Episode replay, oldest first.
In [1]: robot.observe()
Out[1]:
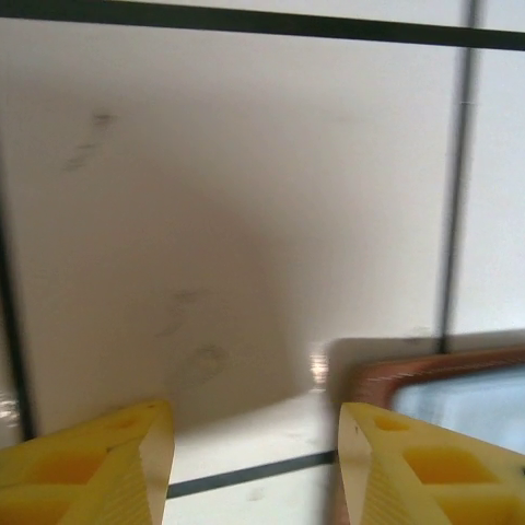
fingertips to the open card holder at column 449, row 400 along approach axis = 10 mm.
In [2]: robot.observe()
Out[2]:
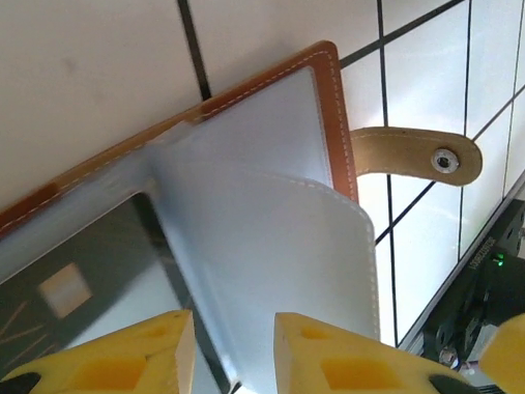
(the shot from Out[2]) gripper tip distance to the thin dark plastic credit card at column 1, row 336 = 53 mm.
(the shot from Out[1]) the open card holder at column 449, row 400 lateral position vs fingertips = Right 47 mm.
